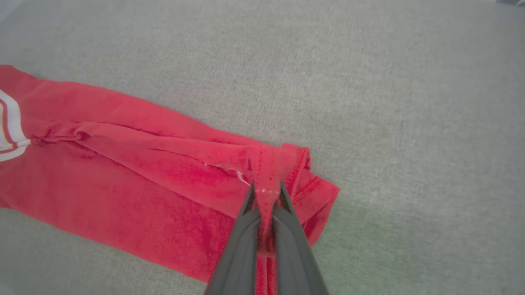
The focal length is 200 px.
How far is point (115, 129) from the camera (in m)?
0.181
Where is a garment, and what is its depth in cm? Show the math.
Position in the image: (119, 170)
Edge pixels: (132, 254), (174, 111)
Apparent size = √((174 − 132)² + (254 − 111)²) = 149 px
Physical size ≈ 12.5 cm
Distance = focal length × physical size ÷ apparent size = 200 × 12.5 ÷ 149 = 16.8 cm
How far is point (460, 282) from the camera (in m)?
0.129
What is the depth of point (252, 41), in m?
0.225
